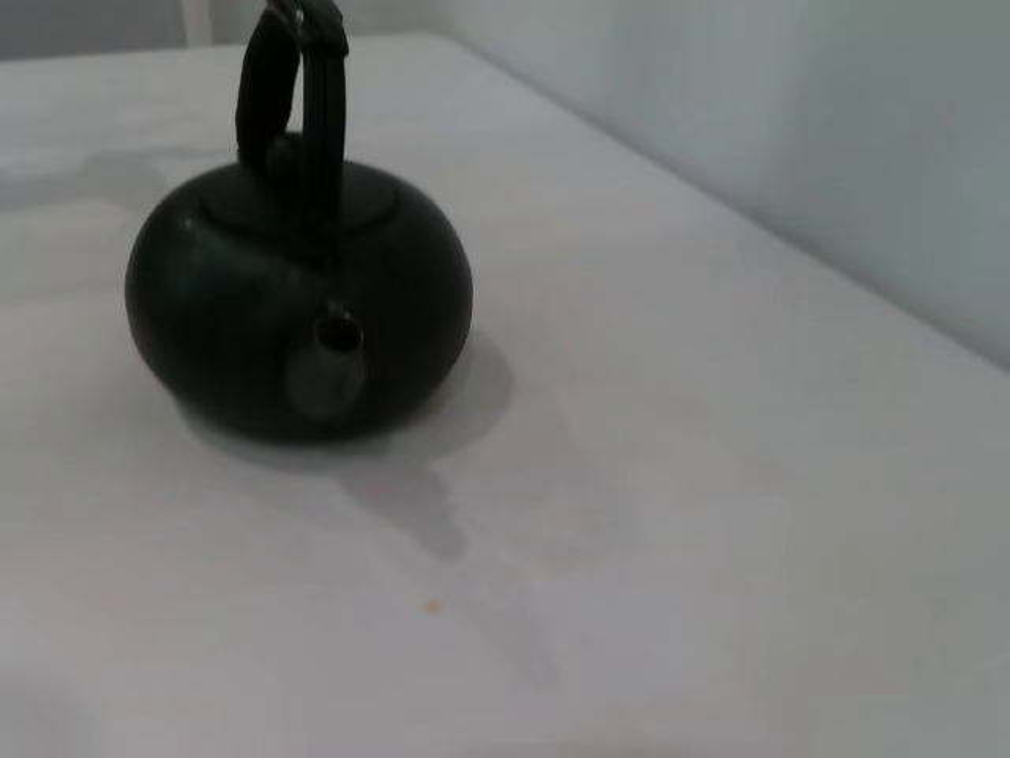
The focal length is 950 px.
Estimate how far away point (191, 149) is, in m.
0.58
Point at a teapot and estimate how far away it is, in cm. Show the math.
Position in the image: (295, 310)
Edges: (202, 173), (470, 322)
Span in pixels = √((470 - 202)² + (322 - 173)²) = 307 px
True span ≈ 10.8 cm
Depth = focal length × true span / span in pixels = 950 × 10.8 / 307 = 33.4 cm
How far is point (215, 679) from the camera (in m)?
0.27
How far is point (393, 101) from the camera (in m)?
0.68
